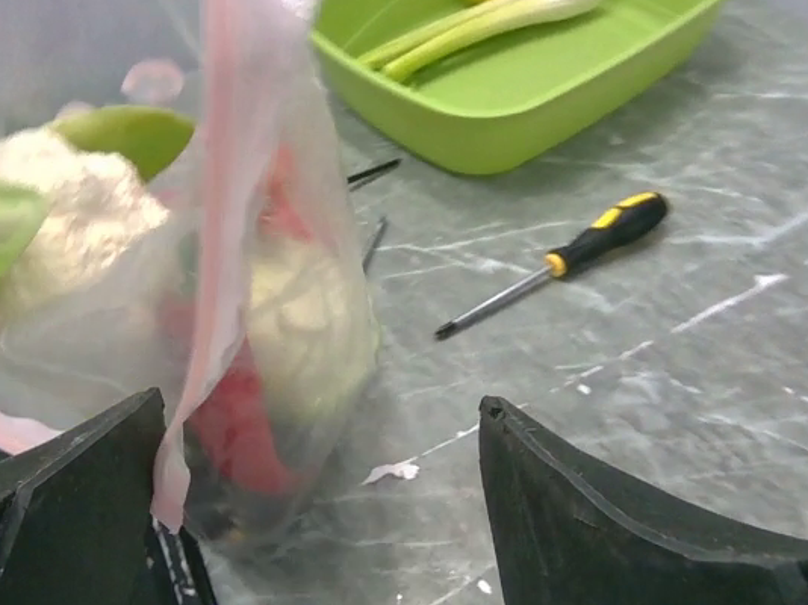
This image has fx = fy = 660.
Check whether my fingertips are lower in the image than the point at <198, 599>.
no
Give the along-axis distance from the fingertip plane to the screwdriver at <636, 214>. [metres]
0.283 metres
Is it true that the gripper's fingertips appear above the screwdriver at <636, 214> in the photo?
no
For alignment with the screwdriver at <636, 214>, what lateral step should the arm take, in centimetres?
21.4 centimetres to the right
